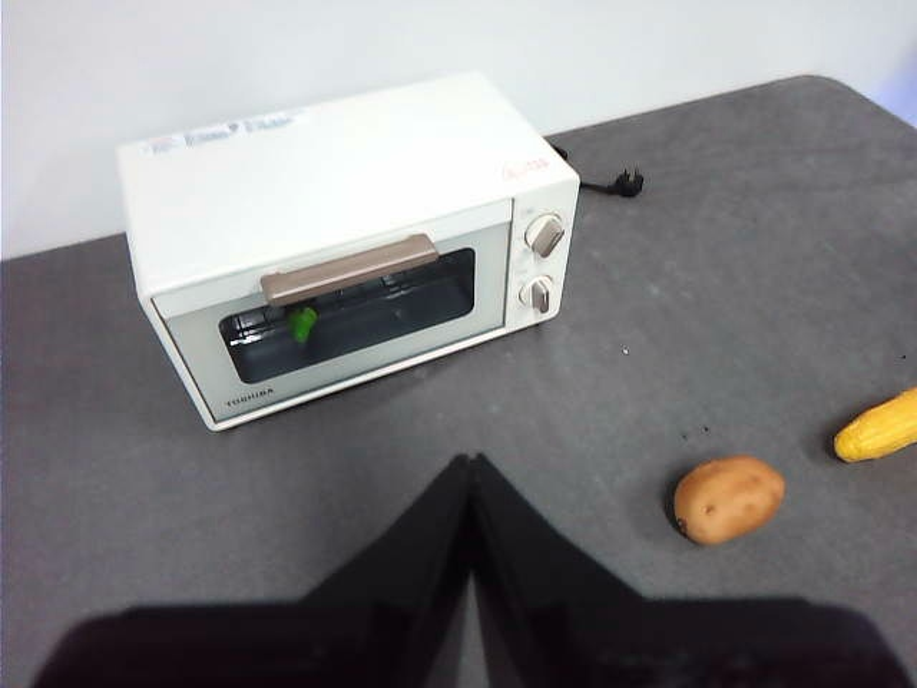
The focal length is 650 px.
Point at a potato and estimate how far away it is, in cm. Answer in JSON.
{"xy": [731, 495], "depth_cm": 51.9}
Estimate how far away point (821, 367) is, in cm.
67.7
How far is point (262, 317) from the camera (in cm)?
53.0
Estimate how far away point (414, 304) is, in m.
0.619
